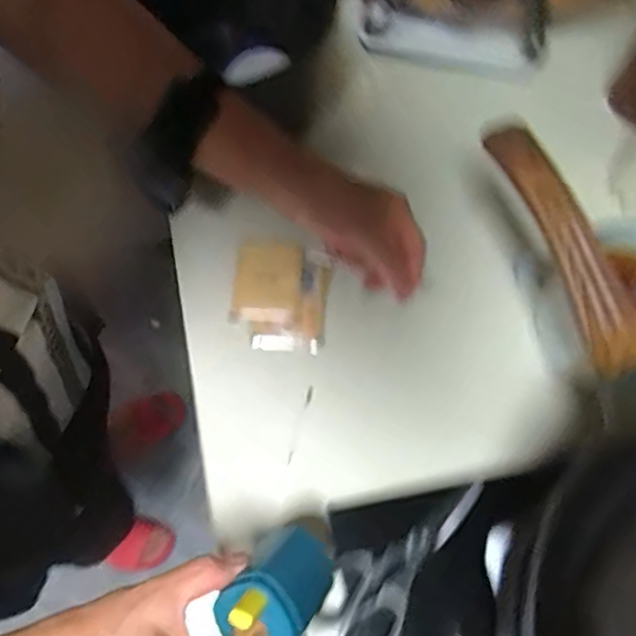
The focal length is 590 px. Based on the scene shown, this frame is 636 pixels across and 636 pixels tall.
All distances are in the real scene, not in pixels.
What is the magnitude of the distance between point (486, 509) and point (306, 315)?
9.10 inches

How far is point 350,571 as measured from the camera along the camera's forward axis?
0.479 meters

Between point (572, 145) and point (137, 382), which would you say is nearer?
point (572, 145)

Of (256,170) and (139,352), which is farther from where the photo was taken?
(139,352)

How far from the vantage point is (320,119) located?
31.23 inches

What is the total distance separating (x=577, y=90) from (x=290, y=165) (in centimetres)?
42.7

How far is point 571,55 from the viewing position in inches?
27.15

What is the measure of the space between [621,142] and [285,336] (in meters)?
0.422

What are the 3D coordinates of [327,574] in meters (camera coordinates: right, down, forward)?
(0.007, 0.203, 0.479)

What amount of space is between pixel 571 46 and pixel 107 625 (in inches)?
28.74

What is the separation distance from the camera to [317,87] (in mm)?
764

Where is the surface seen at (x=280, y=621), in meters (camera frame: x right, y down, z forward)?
(-0.023, 0.179, 0.357)

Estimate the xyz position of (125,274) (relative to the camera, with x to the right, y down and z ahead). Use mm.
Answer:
(-439, -99, 1325)

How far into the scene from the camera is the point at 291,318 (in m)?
0.562

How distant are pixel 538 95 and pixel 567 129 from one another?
2.04 inches

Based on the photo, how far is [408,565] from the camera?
0.483m

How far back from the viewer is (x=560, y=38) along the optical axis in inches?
27.59

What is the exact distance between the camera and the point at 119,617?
340 millimetres

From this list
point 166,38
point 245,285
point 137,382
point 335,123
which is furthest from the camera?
point 137,382

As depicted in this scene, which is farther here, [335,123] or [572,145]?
[335,123]

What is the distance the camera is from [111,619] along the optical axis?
33.8 cm

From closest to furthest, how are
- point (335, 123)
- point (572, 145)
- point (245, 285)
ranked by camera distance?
point (245, 285)
point (572, 145)
point (335, 123)

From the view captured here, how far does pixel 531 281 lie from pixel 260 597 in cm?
38.4
